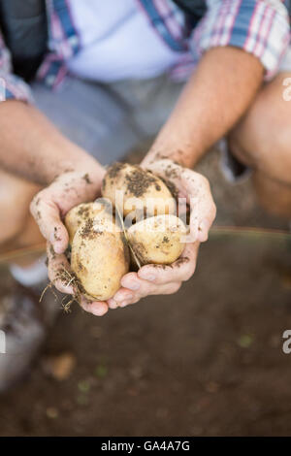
how long is the freshly dug potato at (99,258)
I need it in centimeters. Answer in a sentence.
Answer: Based on the photo, the length of the freshly dug potato at (99,258) is estimated at 9.8 cm.
Width across the freshly dug potato at (99,258), please. I need it in centimeters. Answer in a sentence.
Answer: From the image, the width of the freshly dug potato at (99,258) is estimated at 6.7 cm.
Looking at this photo, what's the depth of the freshly dug potato at (99,258) (centimeters)? Answer in a sentence.
Answer: Looking through the camera, the freshly dug potato at (99,258) is about 80.0 cm away.
